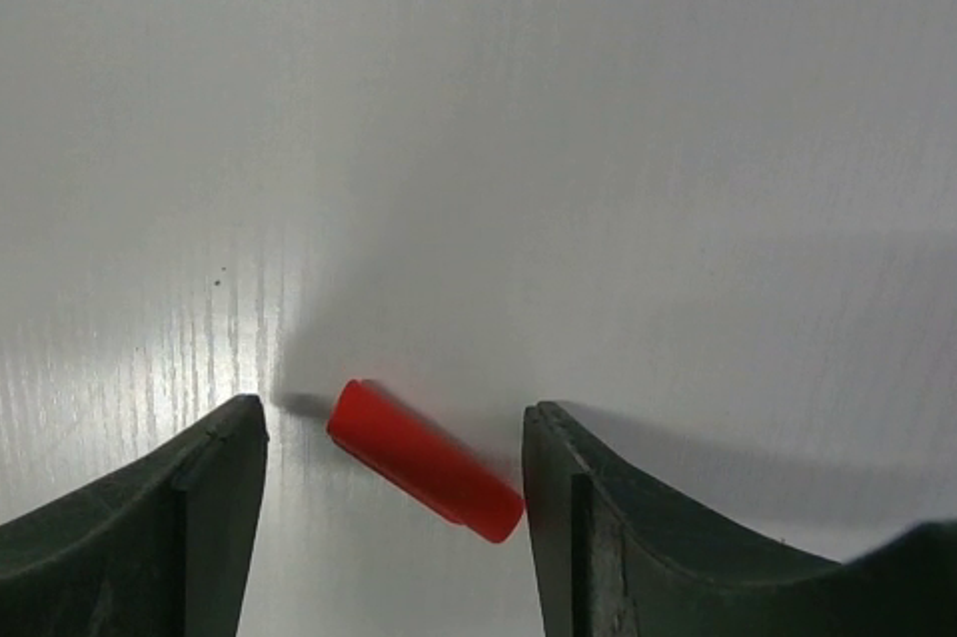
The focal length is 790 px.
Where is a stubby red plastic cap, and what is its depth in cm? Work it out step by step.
Location: (424, 460)
Edges: (338, 402), (518, 525)
Span in pixels = sqrt((518 - 338)^2 + (525 - 402)^2) = 218 px
Actual span ≈ 4.2 cm
Depth = focal length * actual span / span in pixels = 790 * 4.2 / 218 = 15.2 cm
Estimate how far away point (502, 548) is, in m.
0.161
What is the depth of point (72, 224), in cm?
15.1
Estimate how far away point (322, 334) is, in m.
0.151
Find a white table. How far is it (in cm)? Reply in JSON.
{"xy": [610, 84], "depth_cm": 13.0}
